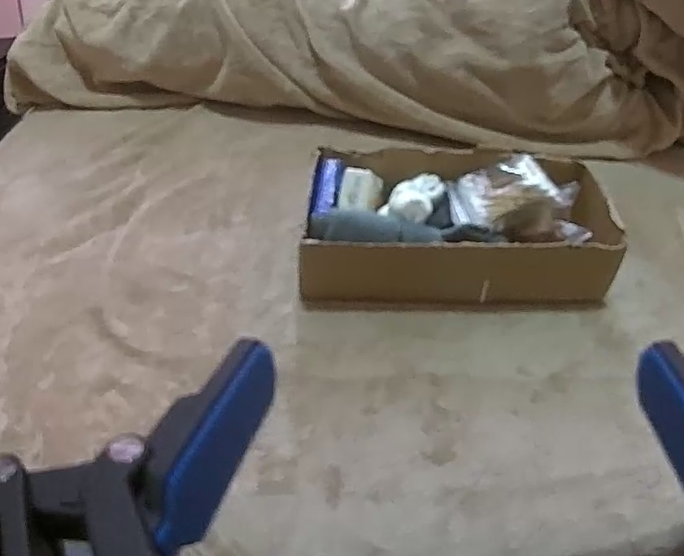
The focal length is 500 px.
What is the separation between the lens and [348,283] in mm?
382

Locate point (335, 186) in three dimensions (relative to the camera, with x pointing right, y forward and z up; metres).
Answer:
(-0.006, 0.404, 0.074)

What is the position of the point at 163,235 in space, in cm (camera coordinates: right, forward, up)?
(-17.2, 45.4, 3.6)

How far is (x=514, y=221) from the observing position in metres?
0.384

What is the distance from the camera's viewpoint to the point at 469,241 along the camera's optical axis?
14.00 inches

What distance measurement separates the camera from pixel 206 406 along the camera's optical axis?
10.6 centimetres

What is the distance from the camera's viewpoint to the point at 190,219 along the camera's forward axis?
46.9 cm

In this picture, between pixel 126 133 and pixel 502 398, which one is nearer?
pixel 502 398

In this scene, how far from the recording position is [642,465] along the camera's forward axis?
297 millimetres

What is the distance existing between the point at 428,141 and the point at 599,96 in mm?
224

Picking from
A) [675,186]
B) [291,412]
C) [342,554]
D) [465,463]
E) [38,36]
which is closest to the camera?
[342,554]

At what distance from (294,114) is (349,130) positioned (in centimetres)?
8.1

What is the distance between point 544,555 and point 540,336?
17.3 centimetres

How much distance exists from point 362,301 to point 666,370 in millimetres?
309

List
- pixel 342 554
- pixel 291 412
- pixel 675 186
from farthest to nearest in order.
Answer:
pixel 675 186 → pixel 291 412 → pixel 342 554

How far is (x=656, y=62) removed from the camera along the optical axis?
48.8cm

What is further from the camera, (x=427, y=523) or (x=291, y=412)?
(x=291, y=412)

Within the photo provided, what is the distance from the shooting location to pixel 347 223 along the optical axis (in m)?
0.353

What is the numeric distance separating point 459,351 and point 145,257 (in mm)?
285

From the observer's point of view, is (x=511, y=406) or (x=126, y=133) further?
(x=126, y=133)

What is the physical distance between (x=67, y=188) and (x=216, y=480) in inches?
20.07

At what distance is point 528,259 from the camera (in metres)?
0.351

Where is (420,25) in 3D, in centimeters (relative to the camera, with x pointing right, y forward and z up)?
(8.0, 51.1, 28.5)
